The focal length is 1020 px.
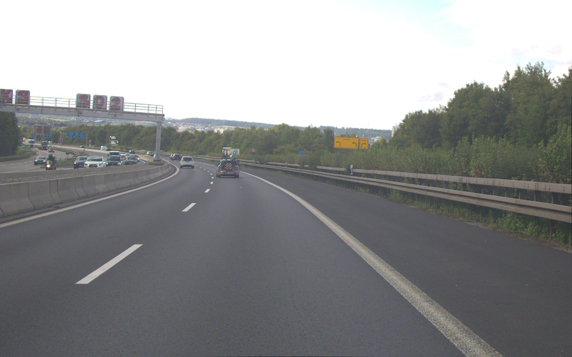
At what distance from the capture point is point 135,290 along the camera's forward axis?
39.4ft

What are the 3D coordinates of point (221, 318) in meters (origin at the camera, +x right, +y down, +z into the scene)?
(-0.60, 1.37, 9.80)

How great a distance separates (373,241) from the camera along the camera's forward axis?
19.3m

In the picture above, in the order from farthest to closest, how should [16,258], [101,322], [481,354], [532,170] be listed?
[532,170] → [16,258] → [101,322] → [481,354]

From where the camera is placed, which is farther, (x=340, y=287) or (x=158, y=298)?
(x=340, y=287)

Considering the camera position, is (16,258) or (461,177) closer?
(16,258)

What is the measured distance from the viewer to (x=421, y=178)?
41.0 m

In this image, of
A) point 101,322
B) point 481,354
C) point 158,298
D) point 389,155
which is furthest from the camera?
point 389,155

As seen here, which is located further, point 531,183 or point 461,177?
point 461,177

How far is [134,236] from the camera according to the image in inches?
796

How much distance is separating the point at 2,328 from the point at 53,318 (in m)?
0.62

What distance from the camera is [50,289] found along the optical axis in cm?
1189

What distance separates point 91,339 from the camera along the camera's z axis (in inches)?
341

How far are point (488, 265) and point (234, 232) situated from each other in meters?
7.41

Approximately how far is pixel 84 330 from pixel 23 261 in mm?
6402

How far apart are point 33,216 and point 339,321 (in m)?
17.6

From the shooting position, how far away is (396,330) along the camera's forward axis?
9212 mm

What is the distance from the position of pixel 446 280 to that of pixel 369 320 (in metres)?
3.44

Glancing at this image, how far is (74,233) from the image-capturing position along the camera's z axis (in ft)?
67.6

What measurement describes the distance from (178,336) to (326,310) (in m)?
2.07

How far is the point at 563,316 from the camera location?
10112mm

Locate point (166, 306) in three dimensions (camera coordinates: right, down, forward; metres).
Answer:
(-1.23, 1.37, 10.69)

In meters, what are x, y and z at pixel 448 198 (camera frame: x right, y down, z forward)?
(5.54, 0.78, 34.52)
